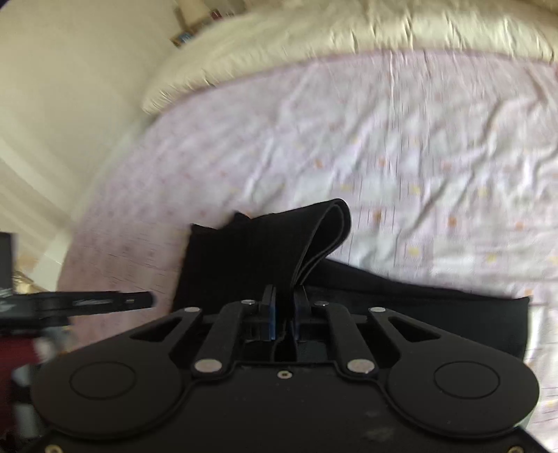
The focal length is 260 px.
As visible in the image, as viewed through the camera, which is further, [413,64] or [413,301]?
[413,64]

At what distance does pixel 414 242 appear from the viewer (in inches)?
9.85

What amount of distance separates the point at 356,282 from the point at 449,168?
0.19m

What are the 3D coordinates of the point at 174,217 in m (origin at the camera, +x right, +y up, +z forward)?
(-0.195, 0.021, 0.426)

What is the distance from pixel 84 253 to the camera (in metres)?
0.53

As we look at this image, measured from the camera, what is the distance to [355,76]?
46.7cm

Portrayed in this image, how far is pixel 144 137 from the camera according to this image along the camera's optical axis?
770 mm

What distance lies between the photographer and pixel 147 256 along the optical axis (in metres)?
0.41

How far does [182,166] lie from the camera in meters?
0.51

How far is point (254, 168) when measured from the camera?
0.41 m

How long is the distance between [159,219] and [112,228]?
0.627ft

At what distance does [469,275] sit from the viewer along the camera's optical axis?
208 mm

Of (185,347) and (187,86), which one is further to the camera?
(187,86)

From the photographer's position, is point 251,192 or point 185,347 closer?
point 185,347

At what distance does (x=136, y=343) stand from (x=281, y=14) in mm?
1190

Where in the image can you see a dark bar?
(91, 301)

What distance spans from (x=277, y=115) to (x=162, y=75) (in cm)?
61.4

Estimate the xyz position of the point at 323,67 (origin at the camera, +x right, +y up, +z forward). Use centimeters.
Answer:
(9.2, 39.6, 54.0)
